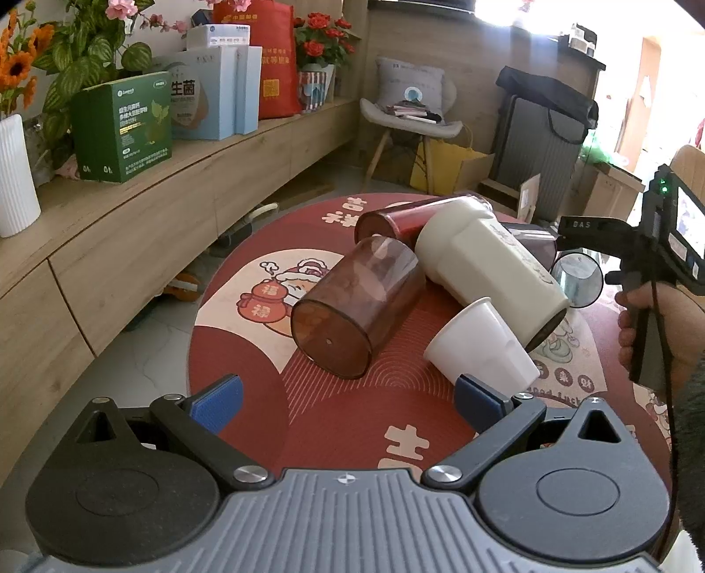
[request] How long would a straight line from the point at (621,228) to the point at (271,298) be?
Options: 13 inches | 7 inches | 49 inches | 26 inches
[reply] 13 inches
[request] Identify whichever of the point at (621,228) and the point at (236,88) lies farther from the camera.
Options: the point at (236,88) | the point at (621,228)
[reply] the point at (236,88)
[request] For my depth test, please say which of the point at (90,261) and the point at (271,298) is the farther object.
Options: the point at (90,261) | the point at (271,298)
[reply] the point at (90,261)
